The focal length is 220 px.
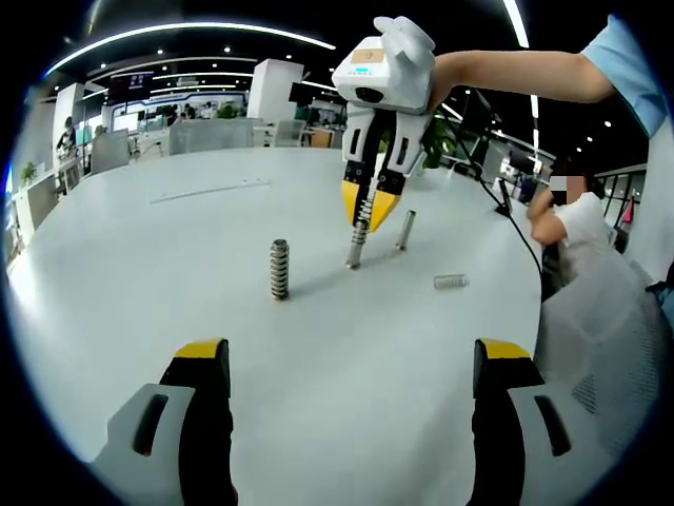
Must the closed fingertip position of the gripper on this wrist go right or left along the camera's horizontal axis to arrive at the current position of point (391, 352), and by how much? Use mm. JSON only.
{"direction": "right", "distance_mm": 33}

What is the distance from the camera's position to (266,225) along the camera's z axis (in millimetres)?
311

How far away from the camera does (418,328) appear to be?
191 mm

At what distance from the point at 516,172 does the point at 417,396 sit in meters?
5.65

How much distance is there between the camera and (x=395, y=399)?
0.419 ft

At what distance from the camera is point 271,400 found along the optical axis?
11.3 centimetres

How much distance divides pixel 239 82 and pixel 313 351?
687.1 centimetres

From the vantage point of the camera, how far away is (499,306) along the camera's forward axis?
0.768ft

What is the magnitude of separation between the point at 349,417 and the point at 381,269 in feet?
0.59

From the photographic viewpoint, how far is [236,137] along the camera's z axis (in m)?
0.90

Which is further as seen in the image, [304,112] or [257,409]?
[304,112]

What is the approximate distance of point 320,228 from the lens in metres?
0.33

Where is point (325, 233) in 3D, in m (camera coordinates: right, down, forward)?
(-0.029, -0.018, 0.319)

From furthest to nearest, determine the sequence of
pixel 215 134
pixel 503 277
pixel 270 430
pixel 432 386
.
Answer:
pixel 215 134
pixel 503 277
pixel 432 386
pixel 270 430

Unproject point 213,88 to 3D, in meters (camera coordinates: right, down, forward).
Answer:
(-3.605, -4.284, 4.102)

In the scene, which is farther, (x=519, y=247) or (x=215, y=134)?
(x=215, y=134)

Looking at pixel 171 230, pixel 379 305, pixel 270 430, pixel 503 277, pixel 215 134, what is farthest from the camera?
pixel 215 134

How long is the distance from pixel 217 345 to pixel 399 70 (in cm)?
19.8

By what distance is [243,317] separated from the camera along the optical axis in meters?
0.17

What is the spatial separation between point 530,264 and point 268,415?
0.53 metres

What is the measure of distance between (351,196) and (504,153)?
6356 mm

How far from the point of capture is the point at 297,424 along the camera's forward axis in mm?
103

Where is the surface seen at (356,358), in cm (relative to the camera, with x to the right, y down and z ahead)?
(0.8, 8.6, 15.5)

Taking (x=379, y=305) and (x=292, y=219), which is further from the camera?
(x=292, y=219)

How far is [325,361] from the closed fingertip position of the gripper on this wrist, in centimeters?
4.7

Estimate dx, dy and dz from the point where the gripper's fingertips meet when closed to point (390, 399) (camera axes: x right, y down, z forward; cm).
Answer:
(2.7, 4.8, 1.2)

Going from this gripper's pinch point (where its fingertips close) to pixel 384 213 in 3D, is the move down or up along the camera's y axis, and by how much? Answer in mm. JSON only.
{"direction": "up", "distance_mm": 90}
